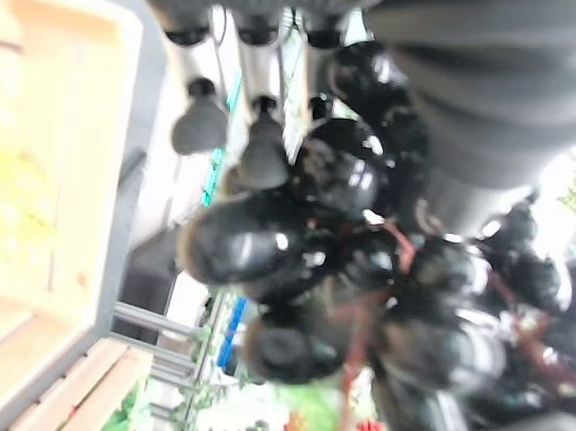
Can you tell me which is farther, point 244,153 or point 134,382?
point 134,382

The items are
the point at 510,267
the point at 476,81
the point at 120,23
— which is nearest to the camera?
the point at 476,81

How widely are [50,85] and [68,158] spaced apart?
66 millimetres

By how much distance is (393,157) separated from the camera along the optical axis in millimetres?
105

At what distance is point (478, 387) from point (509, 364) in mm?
17

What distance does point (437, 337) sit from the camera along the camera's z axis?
0.298 ft

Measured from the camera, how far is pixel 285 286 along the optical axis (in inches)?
4.37

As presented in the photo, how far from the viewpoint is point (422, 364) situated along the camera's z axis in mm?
92

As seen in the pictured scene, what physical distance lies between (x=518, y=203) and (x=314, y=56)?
3.68 inches

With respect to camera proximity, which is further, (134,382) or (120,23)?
(134,382)

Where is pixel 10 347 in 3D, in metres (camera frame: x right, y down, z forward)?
(-0.254, 0.122, 0.317)

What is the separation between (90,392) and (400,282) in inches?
28.32

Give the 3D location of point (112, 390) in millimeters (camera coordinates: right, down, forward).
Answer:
(-331, 333, 650)

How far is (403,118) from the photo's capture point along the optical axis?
0.098m

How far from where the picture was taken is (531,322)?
11.4 cm

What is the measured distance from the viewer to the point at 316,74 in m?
0.105

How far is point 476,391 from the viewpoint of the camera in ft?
0.337

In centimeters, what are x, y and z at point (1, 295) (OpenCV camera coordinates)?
(-29.1, 8.2, 35.5)

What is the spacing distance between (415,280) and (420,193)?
44 millimetres

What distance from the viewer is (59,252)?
349 mm

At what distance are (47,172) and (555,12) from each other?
38.6 cm

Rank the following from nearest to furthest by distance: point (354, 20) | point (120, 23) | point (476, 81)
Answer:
point (476, 81) → point (354, 20) → point (120, 23)

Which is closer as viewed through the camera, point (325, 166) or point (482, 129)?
point (482, 129)
